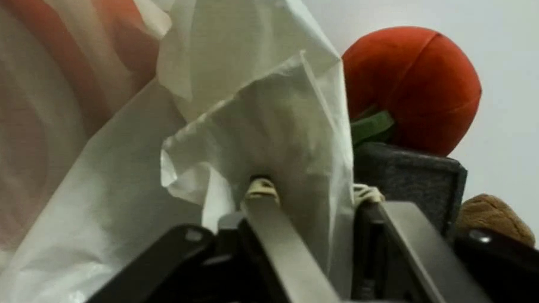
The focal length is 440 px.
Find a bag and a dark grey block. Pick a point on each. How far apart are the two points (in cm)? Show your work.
Bag: pixel (112, 213), depth ≈ 21.7 cm
Dark grey block: pixel (408, 178), depth ≈ 20.4 cm
Difference in the image plane ≈ 14.2 cm
Depth difference = 21.7 − 20.4 = 1.3 cm
Distance = √(difference in the image plane² + depth difference²) = √(14.2² + 1.3²) = 14.3 cm
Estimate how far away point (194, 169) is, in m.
0.16
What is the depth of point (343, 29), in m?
0.27
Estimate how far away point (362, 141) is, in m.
0.22
